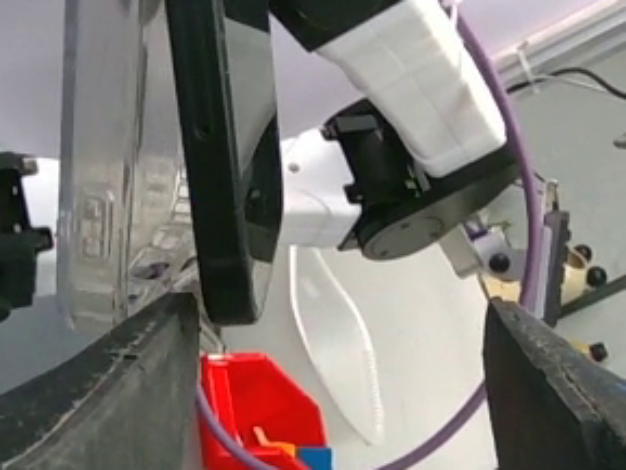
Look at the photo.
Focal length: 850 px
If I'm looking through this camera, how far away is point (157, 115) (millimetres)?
127 mm.
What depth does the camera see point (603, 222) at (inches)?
121.5 in.
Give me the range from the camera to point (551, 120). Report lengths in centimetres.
348.6 cm.
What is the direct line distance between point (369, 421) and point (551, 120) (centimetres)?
248.2 cm.
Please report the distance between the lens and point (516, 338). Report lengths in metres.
0.120 m.
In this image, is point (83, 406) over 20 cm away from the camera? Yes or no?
No.
